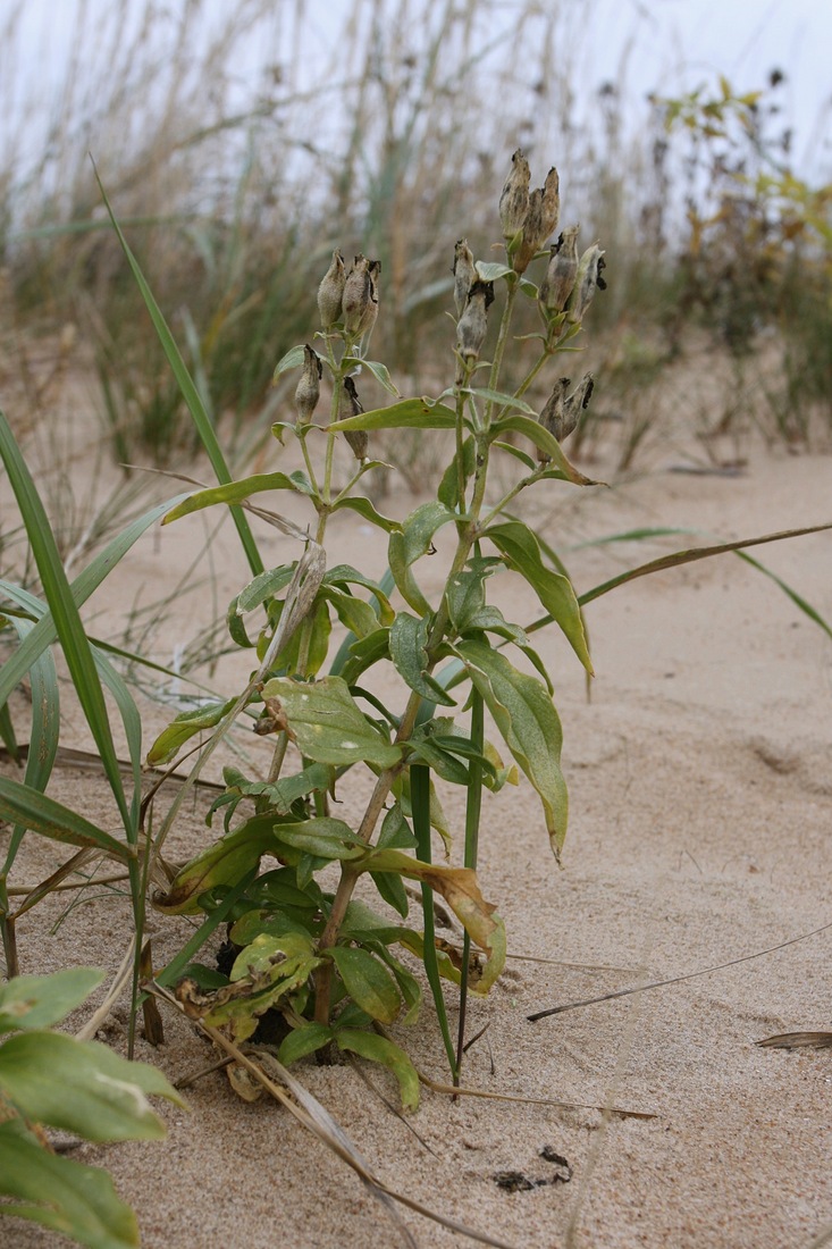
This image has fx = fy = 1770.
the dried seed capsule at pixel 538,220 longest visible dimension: 2 centimetres
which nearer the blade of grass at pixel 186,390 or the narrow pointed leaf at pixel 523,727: the narrow pointed leaf
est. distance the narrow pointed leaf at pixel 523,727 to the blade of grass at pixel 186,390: 13 centimetres
